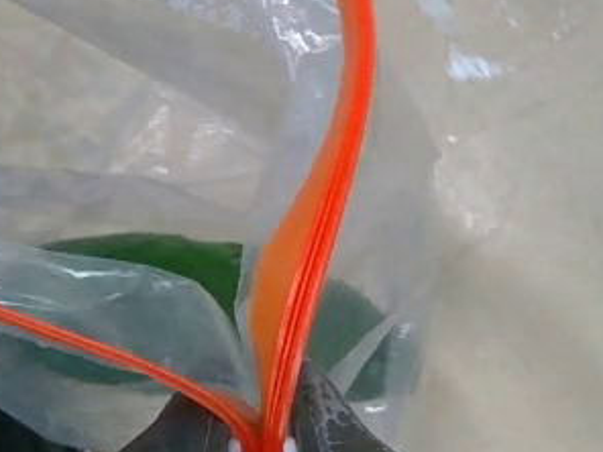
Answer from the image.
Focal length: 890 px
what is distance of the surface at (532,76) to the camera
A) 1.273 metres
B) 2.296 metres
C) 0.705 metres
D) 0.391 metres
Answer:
D
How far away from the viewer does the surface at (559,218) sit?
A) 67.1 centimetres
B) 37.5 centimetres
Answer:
B
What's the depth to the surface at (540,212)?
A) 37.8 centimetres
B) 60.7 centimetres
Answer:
A
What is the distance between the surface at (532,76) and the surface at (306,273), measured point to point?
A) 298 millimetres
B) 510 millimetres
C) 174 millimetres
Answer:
A
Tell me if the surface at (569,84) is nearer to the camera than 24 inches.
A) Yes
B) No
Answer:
A
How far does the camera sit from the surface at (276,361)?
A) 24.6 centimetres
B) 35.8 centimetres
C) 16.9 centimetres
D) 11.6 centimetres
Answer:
D
